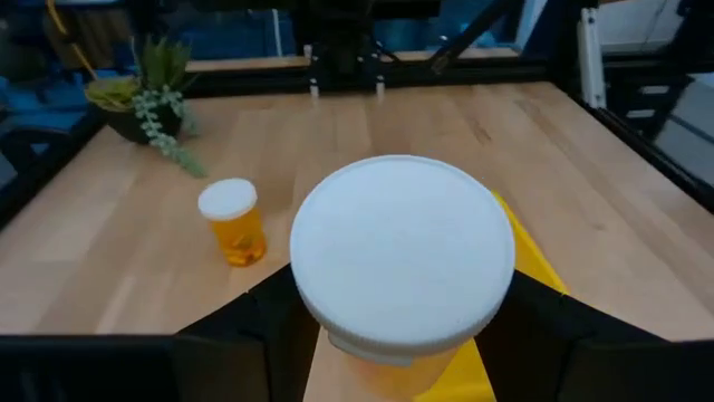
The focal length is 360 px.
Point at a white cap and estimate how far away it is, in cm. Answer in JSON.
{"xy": [403, 252], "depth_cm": 7.9}
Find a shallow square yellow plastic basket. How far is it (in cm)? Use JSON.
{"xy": [462, 385], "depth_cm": 19.3}
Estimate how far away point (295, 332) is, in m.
0.063
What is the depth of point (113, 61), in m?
2.514
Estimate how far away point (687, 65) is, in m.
0.634
